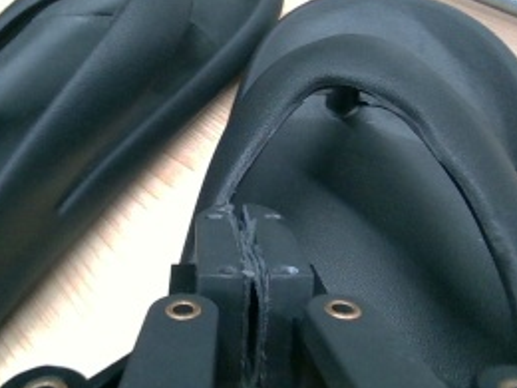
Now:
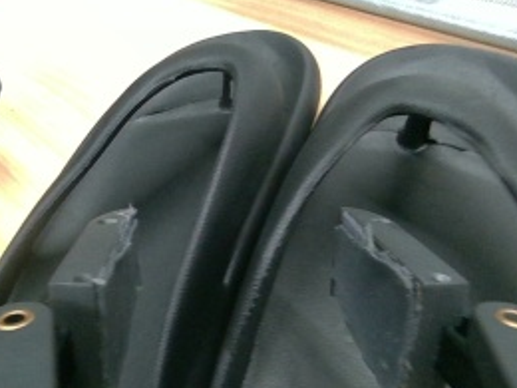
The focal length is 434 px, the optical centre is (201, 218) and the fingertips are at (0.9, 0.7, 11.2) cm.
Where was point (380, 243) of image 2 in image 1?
[257, 238]
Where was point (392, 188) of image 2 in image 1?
[329, 159]
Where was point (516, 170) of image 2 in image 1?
[453, 151]
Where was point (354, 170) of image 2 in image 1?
[286, 141]
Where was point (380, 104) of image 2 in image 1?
[304, 78]
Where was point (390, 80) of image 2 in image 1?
[314, 44]
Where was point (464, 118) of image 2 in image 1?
[396, 90]
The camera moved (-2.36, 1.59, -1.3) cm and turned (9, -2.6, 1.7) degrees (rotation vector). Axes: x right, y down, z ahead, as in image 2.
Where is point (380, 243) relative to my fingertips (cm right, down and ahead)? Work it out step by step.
Same point in image 1: (257, 238)
Lens distortion: small
With the camera's turn undone = (257, 238) rotated by (-9, 2.6, -1.7) degrees = (280, 306)
Parallax in x = 280 - 380 = -100 px
Pixels from centre = 280 - 201 = 79 px
Depth = (focal length * move right - pixels from centre * move ahead) / parallax = (434 * (-2.36) - 79 * (-1.3)) / (-100) = (-1024.24 - (-102.7)) / (-100) = -921.54 / (-100) = 9.2 cm
Right of the camera = (x - centre x) * depth / focal length = (380 - 201) * 9.2 / 434 = 3.8 cm
Down from the camera = (y - centre y) * depth / focal length = (243 - 218) * 9.2 / 434 = 0.5 cm
From the fingertips = (right, down, depth) - fingertips = (3.8, 0.5, 9.2) - (0.9, 0.7, 11.2) = (2.9, -0.2, -2.0) cm
Between the fingers? maybe
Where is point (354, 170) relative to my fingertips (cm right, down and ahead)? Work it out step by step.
Same point in image 1: (286, 141)
Lens distortion: small
With the camera's turn undone = (286, 141) rotated by (-9, 2.6, -1.7) degrees = (304, 207)
Parallax in x = 304 - 354 = -50 px
Pixels from centre = 304 - 201 = 103 px
Depth = (focal length * move right - pixels from centre * move ahead) / parallax = (434 * (-2.36) - 103 * (-1.3)) / (-50) = (-1024.24 - (-133.9)) / (-50) = -890.34 / (-50) = 17.8 cm
Right of the camera = (x - centre x) * depth / focal length = (354 - 201) * 17.8 / 434 = 6.3 cm
Down from the camera = (y - centre y) * depth / focal length = (170 - 218) * 17.8 / 434 = -2.0 cm
From the fingertips = (right, down, depth) - fingertips = (6.3, -2.0, 17.8) - (0.9, 0.7, 11.2) = (5.4, -2.7, 6.6) cm
Between the fingers? no
